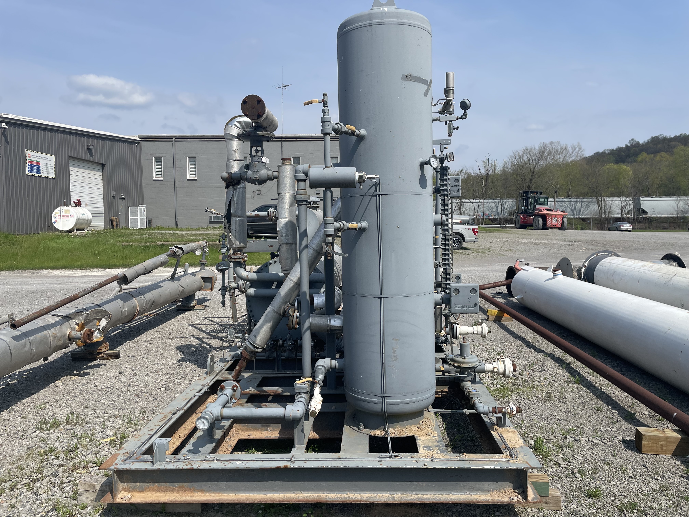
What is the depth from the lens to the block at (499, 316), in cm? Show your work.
Opposite edges: (486, 316), (512, 318)
Real size across the view ≈ 41.4 cm
Size in the image = √((512 - 486)² + (318 - 316)²) = 26 px
Focal length ≈ 520 px
Depth = focal length × real size / size in the image = 520 × 41.4 / 26 = 828.0 cm
